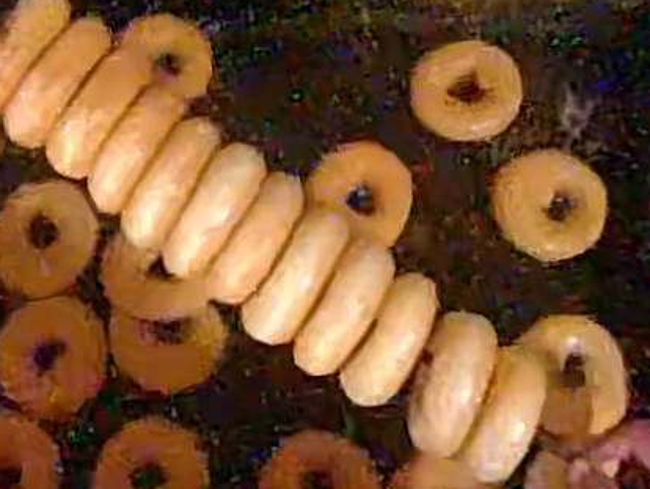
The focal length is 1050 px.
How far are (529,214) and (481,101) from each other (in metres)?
0.101

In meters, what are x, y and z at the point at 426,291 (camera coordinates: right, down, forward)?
(0.062, 0.029, 0.671)

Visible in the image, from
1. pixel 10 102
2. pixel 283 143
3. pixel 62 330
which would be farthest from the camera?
pixel 283 143

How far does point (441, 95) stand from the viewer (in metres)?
0.894

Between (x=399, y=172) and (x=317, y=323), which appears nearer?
(x=317, y=323)

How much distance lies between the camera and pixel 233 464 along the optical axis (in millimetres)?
846

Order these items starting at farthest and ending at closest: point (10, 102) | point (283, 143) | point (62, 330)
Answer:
1. point (283, 143)
2. point (62, 330)
3. point (10, 102)

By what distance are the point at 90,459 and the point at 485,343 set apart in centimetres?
34.9

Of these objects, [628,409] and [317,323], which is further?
[628,409]

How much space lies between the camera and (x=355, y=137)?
904mm

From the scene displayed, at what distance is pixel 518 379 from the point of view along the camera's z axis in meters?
0.650

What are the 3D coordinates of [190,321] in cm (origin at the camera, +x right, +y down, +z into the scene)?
(-10.8, 6.2, 84.4)

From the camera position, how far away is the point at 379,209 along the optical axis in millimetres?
871

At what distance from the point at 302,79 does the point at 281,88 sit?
2.0 cm

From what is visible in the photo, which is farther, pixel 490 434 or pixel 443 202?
pixel 443 202

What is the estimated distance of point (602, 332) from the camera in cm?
85.7

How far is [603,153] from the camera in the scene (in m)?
0.877

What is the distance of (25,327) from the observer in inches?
32.51

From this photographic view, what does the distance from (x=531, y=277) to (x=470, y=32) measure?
0.208 m

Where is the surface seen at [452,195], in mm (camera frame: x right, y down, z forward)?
(107, -42, 902)

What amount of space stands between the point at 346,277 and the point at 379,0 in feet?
0.995

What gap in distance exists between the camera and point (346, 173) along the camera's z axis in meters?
0.867

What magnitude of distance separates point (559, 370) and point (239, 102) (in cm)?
34.0
